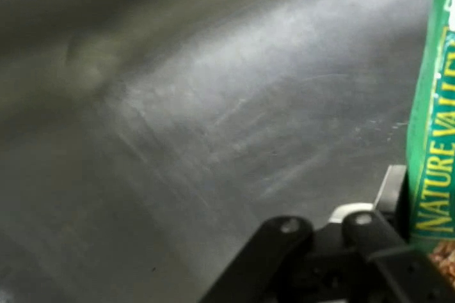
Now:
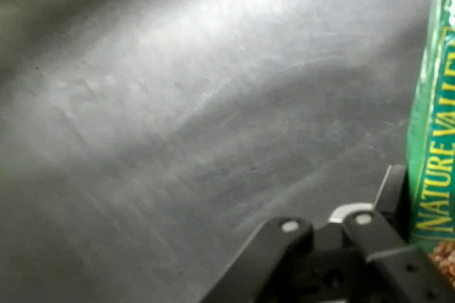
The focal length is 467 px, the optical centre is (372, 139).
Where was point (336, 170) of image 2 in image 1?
[335, 154]
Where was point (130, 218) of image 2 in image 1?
[184, 188]
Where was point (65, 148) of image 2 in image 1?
[139, 138]
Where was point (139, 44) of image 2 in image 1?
[194, 64]
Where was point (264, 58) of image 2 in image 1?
[284, 74]
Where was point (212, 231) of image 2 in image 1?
[243, 198]
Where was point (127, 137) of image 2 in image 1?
[183, 129]
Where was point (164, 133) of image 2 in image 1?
[210, 127]
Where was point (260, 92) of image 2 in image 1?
[281, 98]
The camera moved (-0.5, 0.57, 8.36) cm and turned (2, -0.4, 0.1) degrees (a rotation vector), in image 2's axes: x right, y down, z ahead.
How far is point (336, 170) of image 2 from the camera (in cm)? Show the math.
Same point in image 1: (335, 154)
Lens distortion: small
Corrected for the turn = (335, 154) rotated by (-2, 0.4, -0.1) degrees = (338, 170)
Disparity in x = 338 - 336 = 2 px, too small to triangulate
Estimated depth ≈ 21.6 cm
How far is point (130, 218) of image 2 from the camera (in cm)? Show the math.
Same point in image 1: (184, 188)
Lens distortion: small
Corrected for the turn = (184, 188) rotated by (-2, 0.4, -0.1) degrees = (187, 205)
Disparity in x = 187 - 130 = 57 px
Pixels from centre = 187 - 372 = -185 px
Depth = (focal length · move right - pixels from centre · move ahead) / disparity = (467 · (-0.5) - (-185) · 8.36) / 57 = (-233.5 - (-1546.6)) / 57 = 1313.1 / 57 = 23.0 cm
